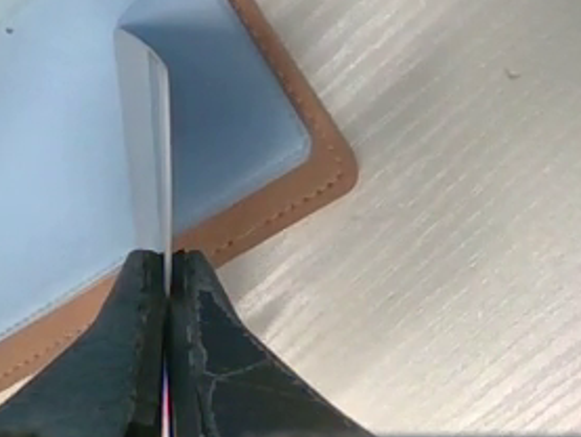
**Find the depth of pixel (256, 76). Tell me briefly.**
The estimated depth of pixel (256, 76) from the camera is 17.0 cm.

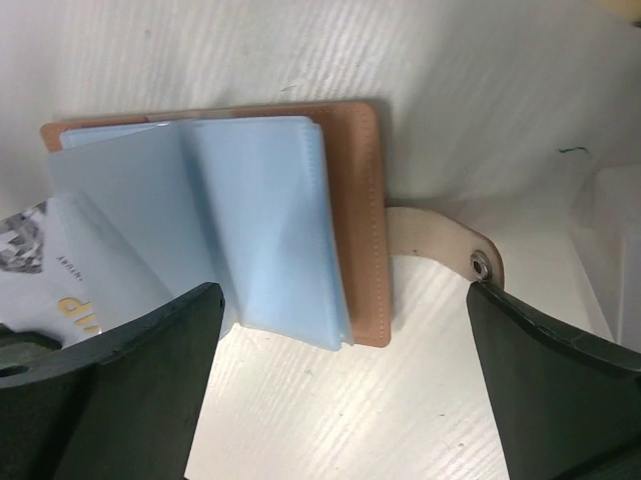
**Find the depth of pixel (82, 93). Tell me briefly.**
The estimated depth of pixel (82, 93) from the camera is 19.9 cm.

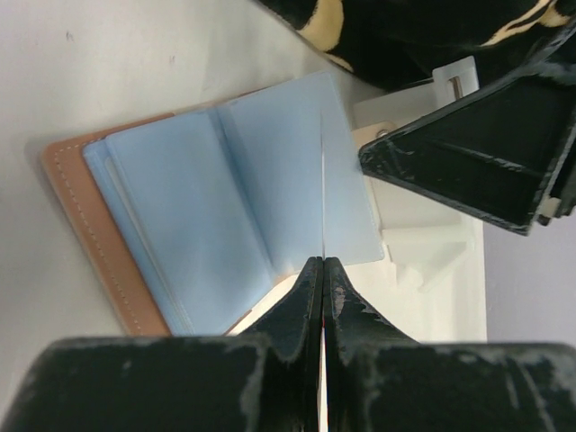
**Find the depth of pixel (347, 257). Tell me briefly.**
The estimated depth of pixel (347, 257) from the camera is 19.1 cm.

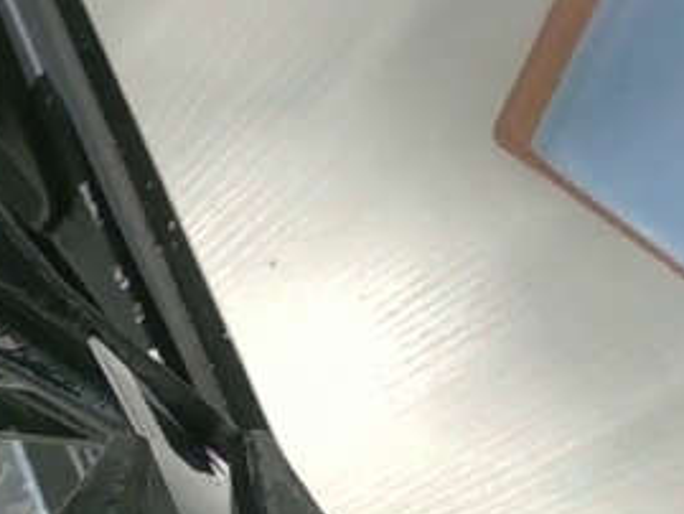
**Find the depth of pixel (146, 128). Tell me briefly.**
The estimated depth of pixel (146, 128) from the camera is 37.4 cm.

